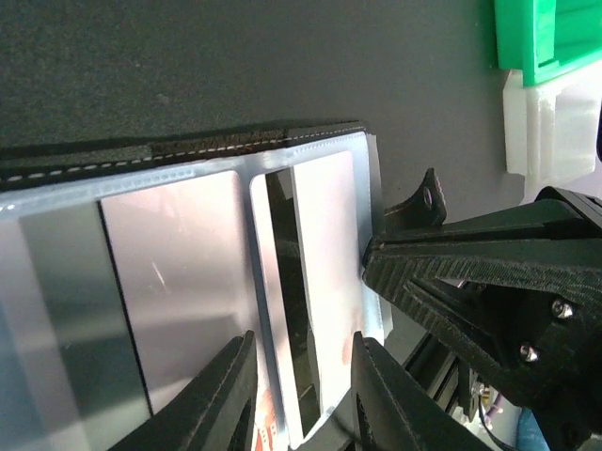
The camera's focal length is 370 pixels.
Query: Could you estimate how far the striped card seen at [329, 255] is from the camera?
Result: About 122 mm
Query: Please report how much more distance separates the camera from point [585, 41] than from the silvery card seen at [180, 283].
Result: About 247 mm
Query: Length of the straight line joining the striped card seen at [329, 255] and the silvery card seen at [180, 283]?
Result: About 57 mm
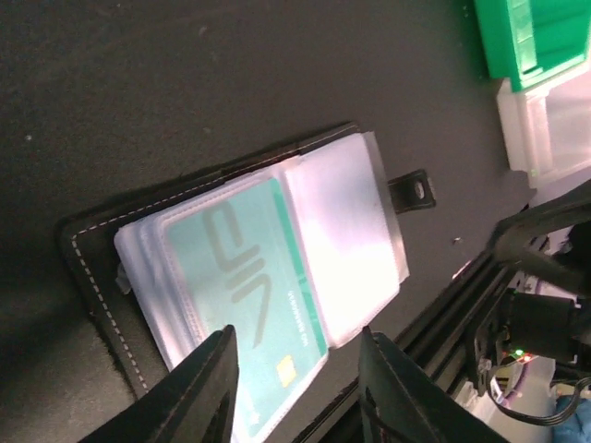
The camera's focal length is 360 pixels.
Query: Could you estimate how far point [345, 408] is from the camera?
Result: About 203 mm
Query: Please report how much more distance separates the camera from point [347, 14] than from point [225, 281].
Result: About 72 mm
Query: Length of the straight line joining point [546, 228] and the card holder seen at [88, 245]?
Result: About 170 mm
